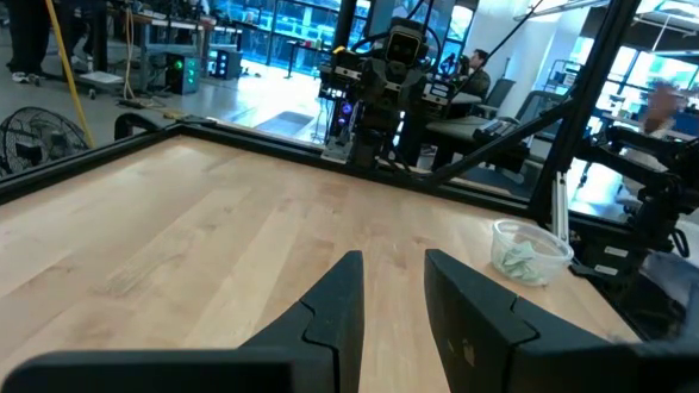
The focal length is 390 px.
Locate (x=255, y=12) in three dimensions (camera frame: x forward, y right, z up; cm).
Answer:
(454.1, -110.9, 217.4)

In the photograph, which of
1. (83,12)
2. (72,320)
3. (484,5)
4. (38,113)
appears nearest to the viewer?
(72,320)

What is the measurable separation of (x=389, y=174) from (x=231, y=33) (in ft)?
14.962

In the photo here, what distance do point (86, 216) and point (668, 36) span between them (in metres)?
5.715

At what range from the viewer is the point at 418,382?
30.6cm

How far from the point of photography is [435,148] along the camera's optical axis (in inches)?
48.81

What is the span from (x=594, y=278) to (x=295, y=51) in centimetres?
459.7

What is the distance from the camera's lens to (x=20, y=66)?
3580 millimetres

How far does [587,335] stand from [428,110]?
546 mm

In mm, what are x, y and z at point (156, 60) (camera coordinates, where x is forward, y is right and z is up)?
(4313, -2156, 1526)

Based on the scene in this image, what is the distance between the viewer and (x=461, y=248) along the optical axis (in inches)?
21.99

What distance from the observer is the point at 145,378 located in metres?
0.036

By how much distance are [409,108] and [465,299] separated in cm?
51.9

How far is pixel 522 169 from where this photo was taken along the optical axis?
1151 mm

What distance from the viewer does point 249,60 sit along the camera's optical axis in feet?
15.554

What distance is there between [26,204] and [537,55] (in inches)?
198.05

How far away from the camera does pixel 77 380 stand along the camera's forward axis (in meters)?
0.036

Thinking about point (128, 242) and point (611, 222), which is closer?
point (128, 242)

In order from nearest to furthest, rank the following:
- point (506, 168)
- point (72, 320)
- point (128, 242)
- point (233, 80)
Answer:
point (72, 320) → point (128, 242) → point (506, 168) → point (233, 80)

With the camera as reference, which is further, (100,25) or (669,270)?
(100,25)

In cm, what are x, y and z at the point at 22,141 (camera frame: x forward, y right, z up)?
(152.3, -128.9, 21.8)

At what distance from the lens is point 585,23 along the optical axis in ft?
13.970

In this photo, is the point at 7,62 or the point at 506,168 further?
the point at 7,62
